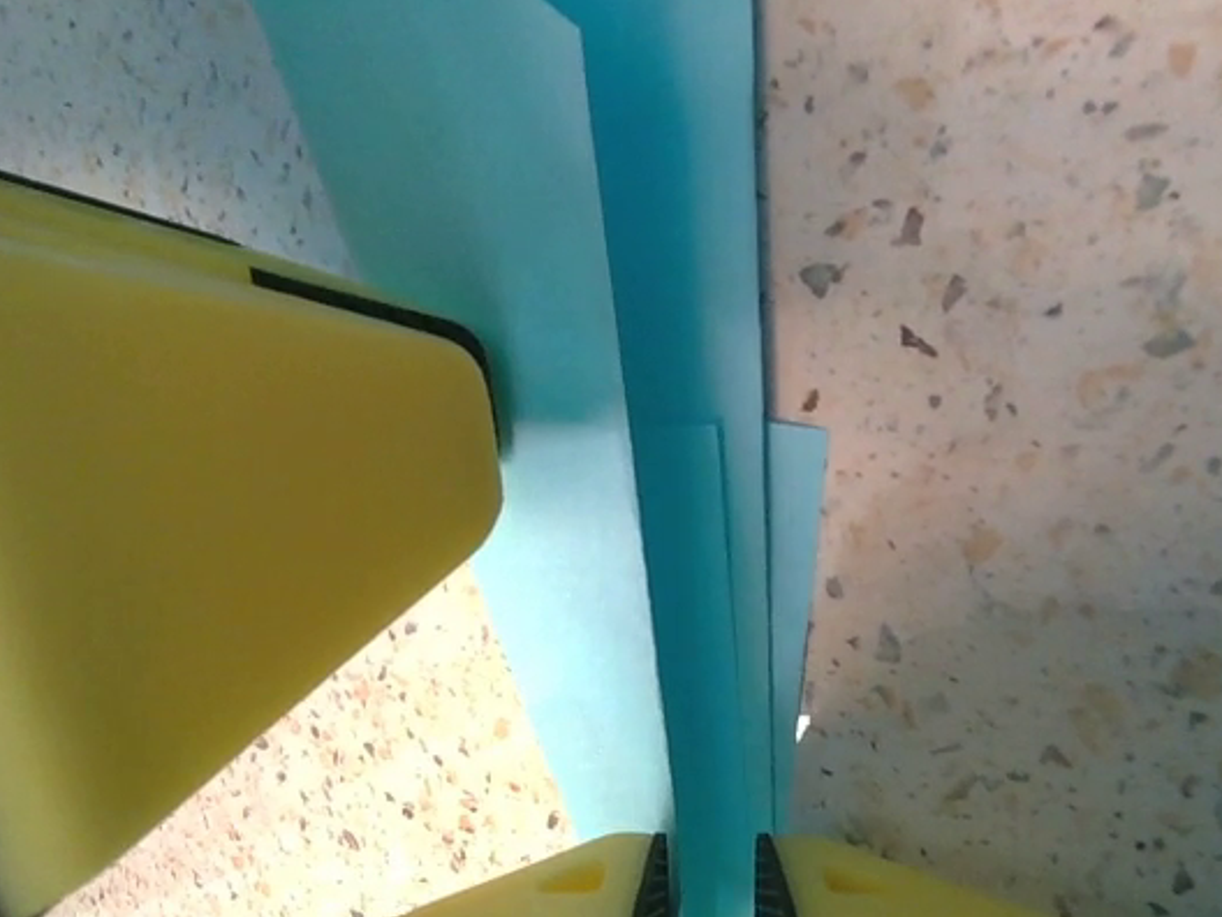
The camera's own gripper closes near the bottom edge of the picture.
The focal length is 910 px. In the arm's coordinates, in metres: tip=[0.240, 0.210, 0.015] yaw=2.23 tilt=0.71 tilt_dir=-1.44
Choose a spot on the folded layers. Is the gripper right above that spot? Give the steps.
Folded layers: at (674, 325)
Where the gripper would land: (750, 854)
Gap right in the image ≈ -0.006 m
Gap up in the image ≈ 0.056 m
Image right, in the arm's axes = (cos(yaw), sin(yaw)) = (cos(2.23), sin(2.23)) = (-0.612, 0.790)
Image up, in the arm's axes = (-sin(yaw), cos(yaw)) = (-0.790, -0.612)
Move = gap right · image right + gap up · image up = -0.006 · (-0.612, 0.790) + 0.056 · (-0.790, -0.612) = (-0.041, -0.039) m
Goal = tip + move = (0.240, 0.210) + (-0.041, -0.039) = (0.199, 0.171) m
Length of the move = √((-0.041)² + (-0.039)²) = 0.057 m
Lined up (within 0.02 m)? 0.057 ≥ 0.02, so no
